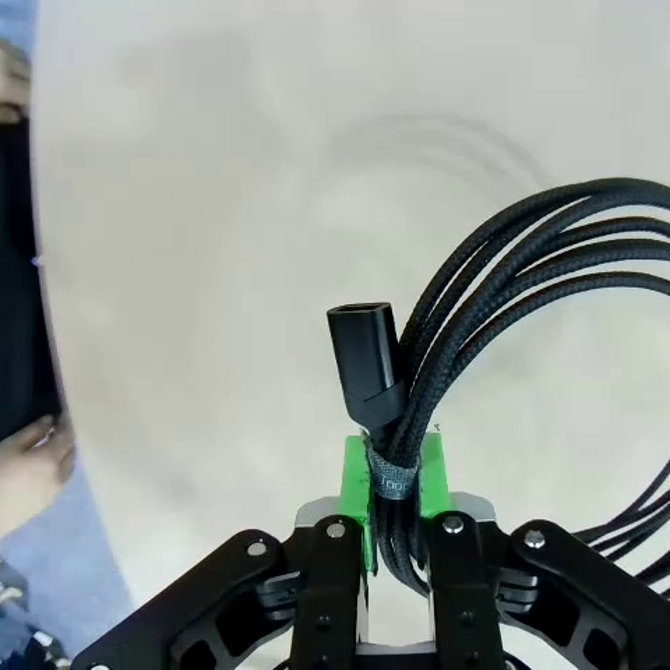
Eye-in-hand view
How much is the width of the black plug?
0.6 inches.

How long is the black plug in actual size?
1.4 inches.

